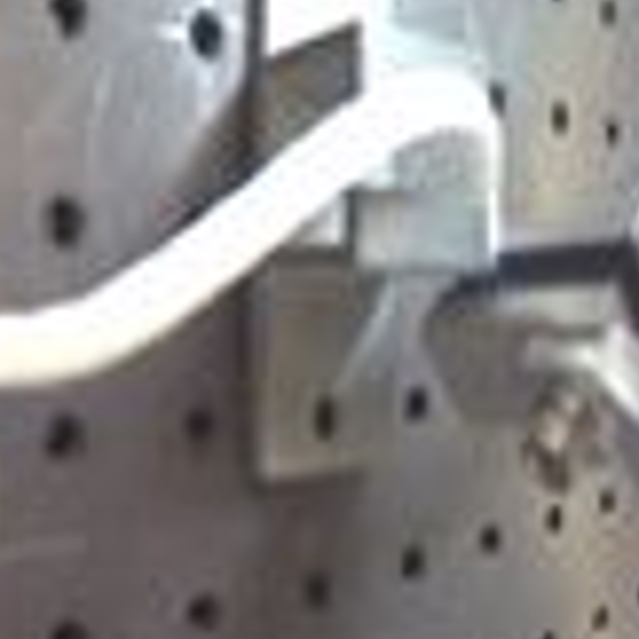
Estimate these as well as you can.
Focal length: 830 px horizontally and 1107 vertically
[request] How far does the surface at (311, 264) lie from the point of view of this shot?
[reply] About 12.3 centimetres
[request] Tell me how far into the scene the surface at (169, 540) sits, measured from the camera.
[reply] About 12.7 centimetres
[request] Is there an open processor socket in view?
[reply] No
[request] quick q: the fixture near (422, 232) under 30 centimetres from the cam? (Use 'can't see it' if it's out of view.)
[reply] Yes
